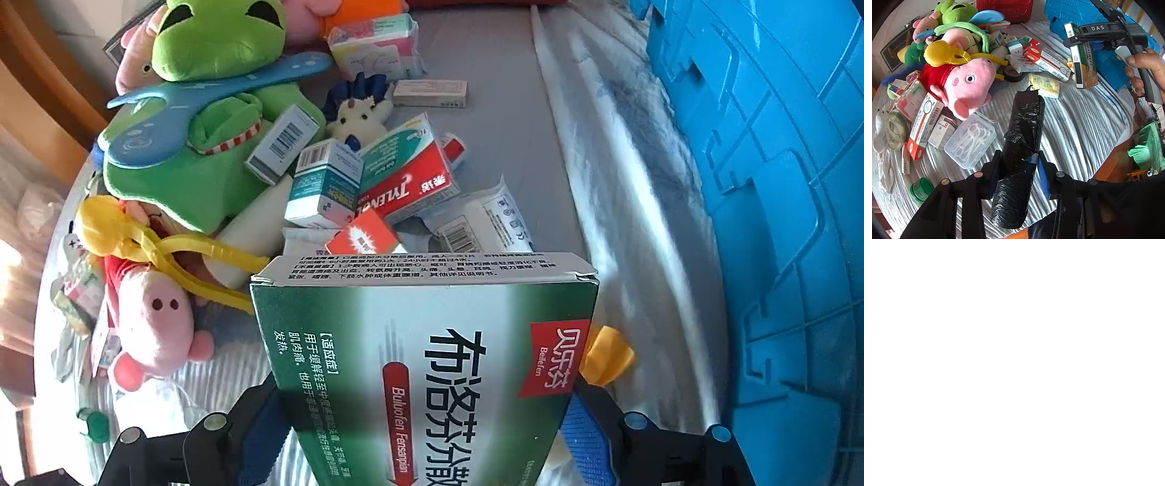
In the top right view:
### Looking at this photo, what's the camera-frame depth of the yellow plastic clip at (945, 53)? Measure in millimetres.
Its depth is about 143 mm.

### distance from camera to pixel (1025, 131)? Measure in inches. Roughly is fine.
That's 5 in.

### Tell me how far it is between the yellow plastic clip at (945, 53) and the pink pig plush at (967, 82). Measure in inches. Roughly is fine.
I'd say 3 in.

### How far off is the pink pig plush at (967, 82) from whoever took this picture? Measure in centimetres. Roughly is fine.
16 cm.

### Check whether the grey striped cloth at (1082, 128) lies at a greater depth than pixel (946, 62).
yes

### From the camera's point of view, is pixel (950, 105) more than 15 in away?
no

